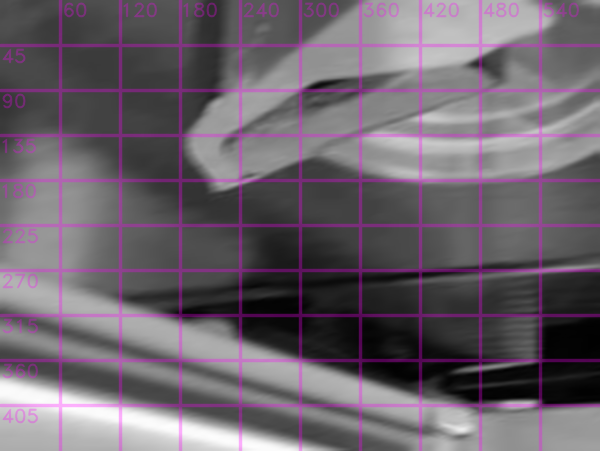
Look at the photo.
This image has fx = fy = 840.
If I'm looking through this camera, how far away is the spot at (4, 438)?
12.4 in
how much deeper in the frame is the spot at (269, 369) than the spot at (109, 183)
3.1 in
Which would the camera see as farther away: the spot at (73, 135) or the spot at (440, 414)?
the spot at (440, 414)
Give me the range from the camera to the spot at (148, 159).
11.9 in
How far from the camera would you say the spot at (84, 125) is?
11.3 in
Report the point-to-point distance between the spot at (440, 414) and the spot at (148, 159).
10.7 in
